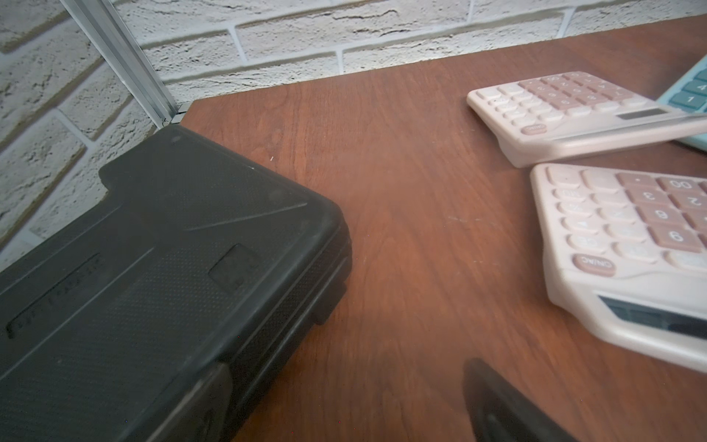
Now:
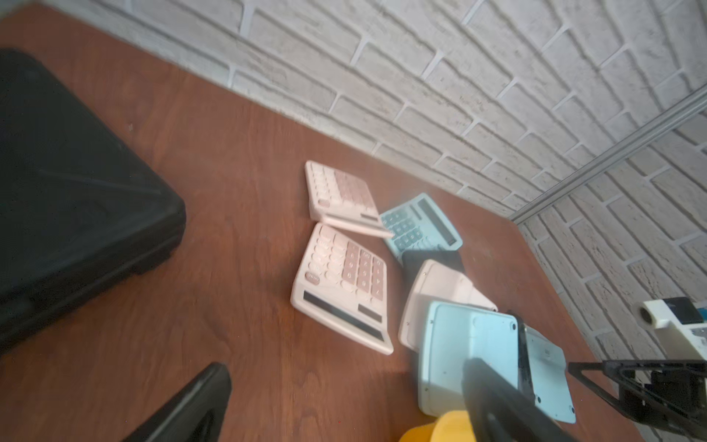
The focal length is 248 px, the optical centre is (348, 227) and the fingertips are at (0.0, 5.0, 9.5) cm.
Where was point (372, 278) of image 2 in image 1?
out of view
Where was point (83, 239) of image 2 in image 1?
[238, 302]
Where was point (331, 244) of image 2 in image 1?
[586, 189]
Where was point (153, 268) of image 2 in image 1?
[332, 310]
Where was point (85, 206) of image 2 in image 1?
[234, 254]
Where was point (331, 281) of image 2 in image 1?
[641, 260]
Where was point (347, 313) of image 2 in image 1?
out of view
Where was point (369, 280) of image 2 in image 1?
out of view
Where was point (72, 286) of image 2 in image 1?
[255, 360]
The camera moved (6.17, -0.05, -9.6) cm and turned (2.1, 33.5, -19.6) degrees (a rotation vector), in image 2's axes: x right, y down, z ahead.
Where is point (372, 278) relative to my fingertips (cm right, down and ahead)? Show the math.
Same point in image 1: out of view, so can't triangulate
Depth ≈ 33.0 cm
Right of the camera ≈ 3.2 cm
Down from the camera ≈ 6.3 cm
From the fingertips = (right, down, depth) − fingertips = (3.2, 6.3, 33.0) − (0.0, 5.0, 9.5) = (3.2, 1.3, 23.5) cm
Between the fingers? no
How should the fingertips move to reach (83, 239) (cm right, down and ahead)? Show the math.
Same point in image 1: (238, 302)
Lens distortion: small
With the camera's turn undone = (238, 302) rotated by (-2.1, -33.5, 19.6) degrees = (-90, 262)
Shift in x = -90 − 83 = -173 px
Pixels from centre = -90 − 348 = -438 px
Depth = (focal length × move right − pixels from centre × move ahead) / shift = (248 × 6.17 − (-438) × (-9.6)) / (-173) = (1530.16 − 4204.8) / (-173) = -2674.64 / (-173) = 15.5 cm
Right of the camera = (x − centre x) × depth / focal length = (83 − 348) × 15.5 / 248 = -16.6 cm
Down from the camera = (y − centre y) × depth / focal length = (239 − 227) × 15.5 / 248 = 0.8 cm
From the fingertips = (right, down, depth) − fingertips = (-16.6, 0.8, 15.5) − (0.0, 5.0, 9.5) = (-16.6, -4.2, 6.0) cm
Between the fingers? no
